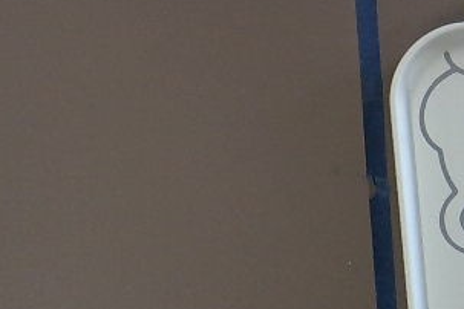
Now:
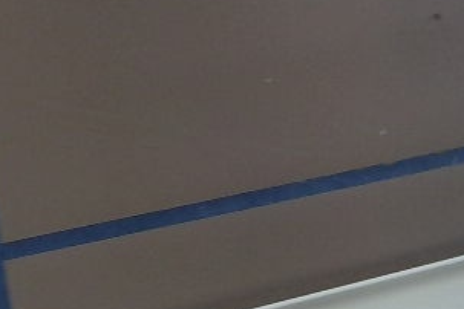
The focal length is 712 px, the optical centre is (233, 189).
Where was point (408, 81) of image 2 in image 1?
out of view
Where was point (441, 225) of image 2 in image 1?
out of view
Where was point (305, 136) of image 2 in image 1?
out of view
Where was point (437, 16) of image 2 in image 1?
out of view
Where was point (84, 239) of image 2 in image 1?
out of view
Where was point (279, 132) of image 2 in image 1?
out of view
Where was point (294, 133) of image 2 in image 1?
out of view
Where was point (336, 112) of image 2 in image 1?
out of view
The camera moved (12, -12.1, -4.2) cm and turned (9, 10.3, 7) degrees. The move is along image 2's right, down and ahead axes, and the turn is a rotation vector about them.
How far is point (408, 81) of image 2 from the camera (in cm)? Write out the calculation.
In image 1: out of view, so can't triangulate
Estimated depth ≈ 43.9 cm
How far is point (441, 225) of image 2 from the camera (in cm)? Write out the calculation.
In image 1: out of view, so can't triangulate
Estimated depth ≈ 43.3 cm
